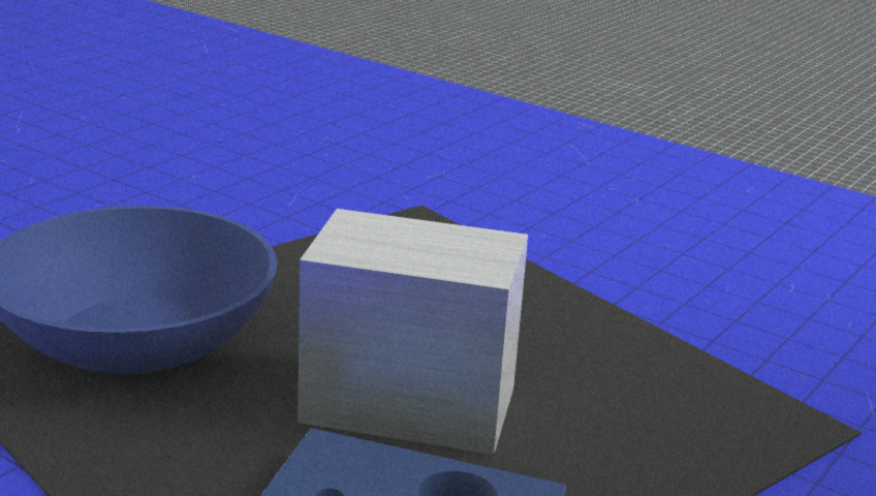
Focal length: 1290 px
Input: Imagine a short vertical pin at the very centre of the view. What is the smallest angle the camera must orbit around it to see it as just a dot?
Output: approximately 65°
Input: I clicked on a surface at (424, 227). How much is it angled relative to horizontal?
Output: approximately 0°
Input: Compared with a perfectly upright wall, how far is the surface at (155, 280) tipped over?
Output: approximately 51°
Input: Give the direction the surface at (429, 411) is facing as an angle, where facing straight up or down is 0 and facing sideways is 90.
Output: approximately 90°
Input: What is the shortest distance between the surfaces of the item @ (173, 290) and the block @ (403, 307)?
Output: approximately 1.0 inches
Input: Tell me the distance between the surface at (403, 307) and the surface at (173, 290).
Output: approximately 6.0 inches
